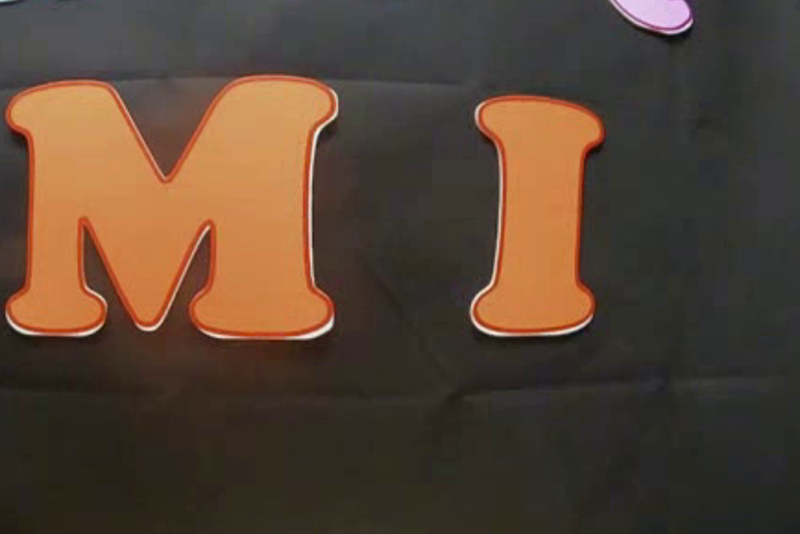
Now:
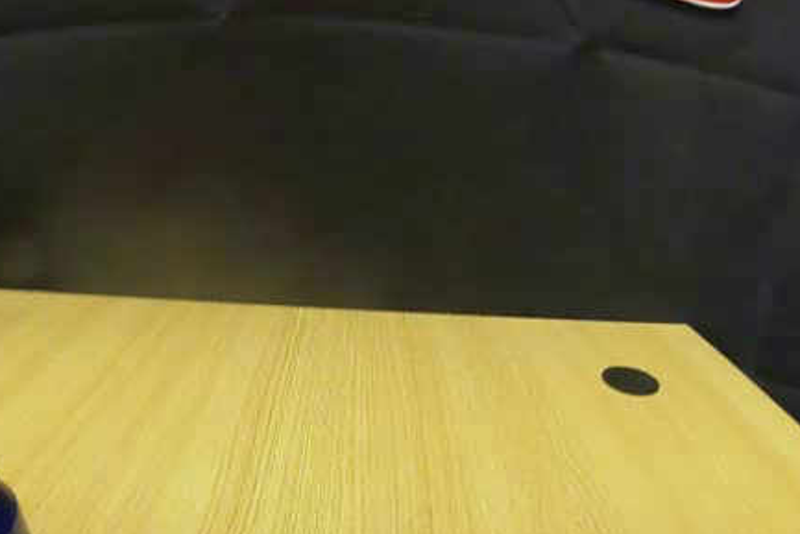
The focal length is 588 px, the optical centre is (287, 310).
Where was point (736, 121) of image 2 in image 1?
[587, 417]
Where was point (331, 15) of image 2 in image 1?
[254, 390]
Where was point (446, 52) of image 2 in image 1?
[343, 413]
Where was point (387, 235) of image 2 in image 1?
out of view
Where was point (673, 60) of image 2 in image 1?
[529, 385]
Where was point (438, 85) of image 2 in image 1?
[338, 438]
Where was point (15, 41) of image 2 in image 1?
[6, 390]
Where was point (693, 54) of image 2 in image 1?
[548, 375]
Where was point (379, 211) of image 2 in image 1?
[297, 527]
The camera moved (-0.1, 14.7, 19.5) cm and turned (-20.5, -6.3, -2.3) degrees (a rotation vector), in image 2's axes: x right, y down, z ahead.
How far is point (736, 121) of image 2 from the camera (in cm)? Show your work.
Same point in image 1: (587, 417)
Lens distortion: too large to triangulate
Depth ~ 42.8 cm
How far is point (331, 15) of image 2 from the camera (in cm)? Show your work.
Same point in image 1: (254, 390)
Lens distortion: too large to triangulate
Depth ~ 43.0 cm
